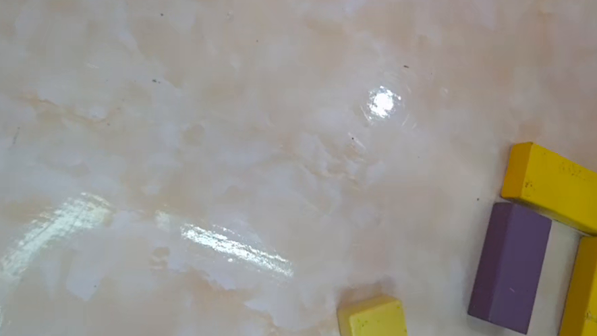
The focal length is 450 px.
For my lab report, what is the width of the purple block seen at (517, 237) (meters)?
~0.032m
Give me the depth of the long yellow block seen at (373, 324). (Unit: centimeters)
~21.2cm
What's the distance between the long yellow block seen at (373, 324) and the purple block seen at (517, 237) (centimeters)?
~9.2cm
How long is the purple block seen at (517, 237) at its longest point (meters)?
~0.060m
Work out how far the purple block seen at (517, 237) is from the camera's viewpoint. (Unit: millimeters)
~239mm
